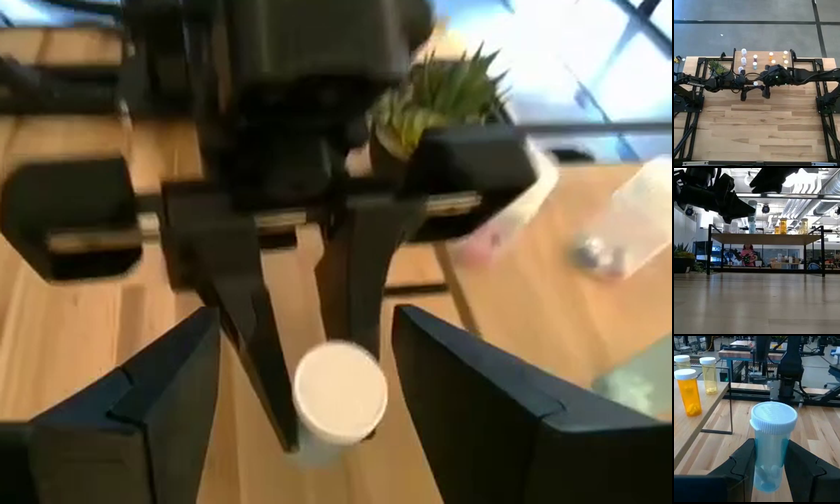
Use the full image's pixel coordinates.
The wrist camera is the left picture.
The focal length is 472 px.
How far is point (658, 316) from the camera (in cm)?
23.9
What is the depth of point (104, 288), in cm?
38.9
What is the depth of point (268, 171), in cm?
16.5
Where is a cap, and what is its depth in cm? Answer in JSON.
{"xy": [340, 395], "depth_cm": 13.2}
